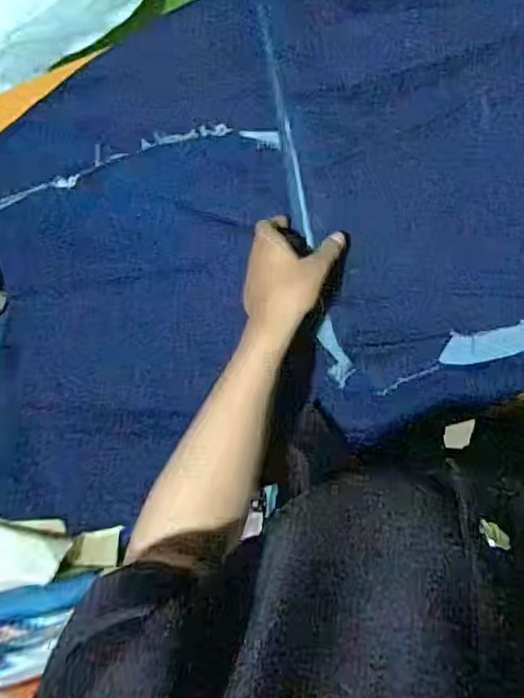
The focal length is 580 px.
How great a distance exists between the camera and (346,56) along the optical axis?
1.789ft

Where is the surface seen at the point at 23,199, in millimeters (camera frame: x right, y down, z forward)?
(-264, -171, 650)

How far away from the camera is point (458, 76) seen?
522 millimetres

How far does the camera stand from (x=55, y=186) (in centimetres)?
62.5

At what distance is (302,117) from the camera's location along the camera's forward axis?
1.855 feet

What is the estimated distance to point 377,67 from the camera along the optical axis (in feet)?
1.77

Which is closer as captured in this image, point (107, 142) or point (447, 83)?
point (447, 83)

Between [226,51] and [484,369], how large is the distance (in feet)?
1.36

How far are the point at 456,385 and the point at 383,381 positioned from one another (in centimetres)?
7.0

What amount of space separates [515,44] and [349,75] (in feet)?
0.53

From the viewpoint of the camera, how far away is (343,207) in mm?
570

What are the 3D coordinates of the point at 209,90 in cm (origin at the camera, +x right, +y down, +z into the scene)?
(-5.5, -27.0, 57.3)

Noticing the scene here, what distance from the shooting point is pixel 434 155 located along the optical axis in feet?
1.79

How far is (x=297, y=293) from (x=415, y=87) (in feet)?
0.81

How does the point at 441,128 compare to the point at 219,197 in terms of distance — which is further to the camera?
the point at 219,197

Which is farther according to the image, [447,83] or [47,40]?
[47,40]

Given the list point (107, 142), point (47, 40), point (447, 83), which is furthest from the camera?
point (47, 40)

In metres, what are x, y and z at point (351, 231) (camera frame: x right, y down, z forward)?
(0.091, -0.121, 0.572)

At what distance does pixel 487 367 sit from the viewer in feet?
1.82

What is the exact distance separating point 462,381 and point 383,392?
0.08 metres

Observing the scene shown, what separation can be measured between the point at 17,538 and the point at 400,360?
53.2cm

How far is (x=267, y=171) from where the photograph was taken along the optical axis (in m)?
0.58

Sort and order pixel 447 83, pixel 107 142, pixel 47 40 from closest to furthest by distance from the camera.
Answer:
pixel 447 83, pixel 107 142, pixel 47 40
